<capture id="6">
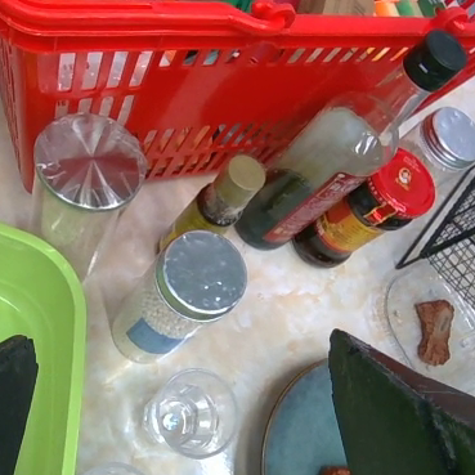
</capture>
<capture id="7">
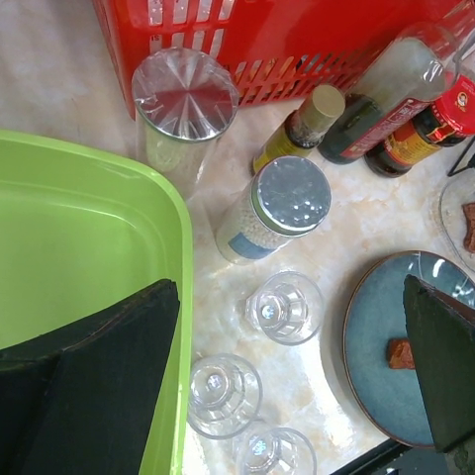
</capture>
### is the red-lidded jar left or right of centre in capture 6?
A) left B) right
B) right

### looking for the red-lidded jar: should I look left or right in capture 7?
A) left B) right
B) right

